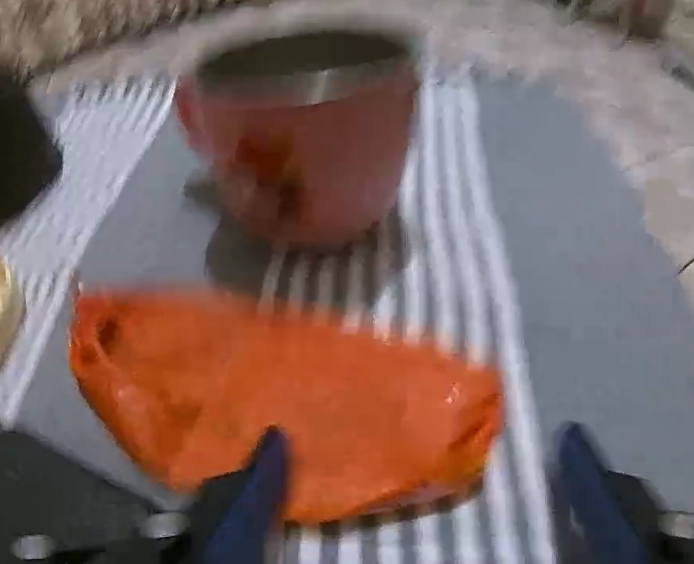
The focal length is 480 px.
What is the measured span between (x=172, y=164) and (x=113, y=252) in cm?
6.1

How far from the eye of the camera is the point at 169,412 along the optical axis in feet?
0.417

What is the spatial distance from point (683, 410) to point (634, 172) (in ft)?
3.698

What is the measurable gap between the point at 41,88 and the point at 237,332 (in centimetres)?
211.6

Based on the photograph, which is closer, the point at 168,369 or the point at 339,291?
the point at 168,369

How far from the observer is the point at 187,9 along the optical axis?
1892mm

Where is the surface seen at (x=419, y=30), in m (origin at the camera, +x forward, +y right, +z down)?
(1.670, 0.250, -0.971)

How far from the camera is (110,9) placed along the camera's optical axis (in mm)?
1711

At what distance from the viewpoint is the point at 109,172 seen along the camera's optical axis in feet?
0.753

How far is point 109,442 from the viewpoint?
0.433ft

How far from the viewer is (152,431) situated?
123 mm

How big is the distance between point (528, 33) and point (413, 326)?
1988mm

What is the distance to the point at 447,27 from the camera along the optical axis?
1699mm

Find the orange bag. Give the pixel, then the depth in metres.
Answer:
(295, 399), 0.133 metres

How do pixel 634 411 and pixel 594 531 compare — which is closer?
pixel 594 531

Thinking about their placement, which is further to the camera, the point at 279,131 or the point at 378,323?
the point at 378,323

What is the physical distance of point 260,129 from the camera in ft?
0.419

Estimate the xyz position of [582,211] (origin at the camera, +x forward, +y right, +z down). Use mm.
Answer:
(192, 102, -32)
